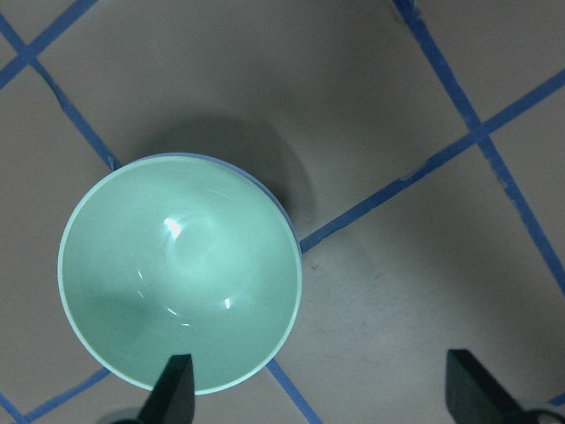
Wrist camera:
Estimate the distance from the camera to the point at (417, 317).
340 mm
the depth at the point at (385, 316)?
342 mm
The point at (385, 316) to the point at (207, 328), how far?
144 mm
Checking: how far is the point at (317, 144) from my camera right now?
311 mm
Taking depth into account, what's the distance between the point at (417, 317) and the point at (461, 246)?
68 mm
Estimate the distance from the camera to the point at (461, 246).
323 mm
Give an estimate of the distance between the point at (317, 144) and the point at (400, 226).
91 mm
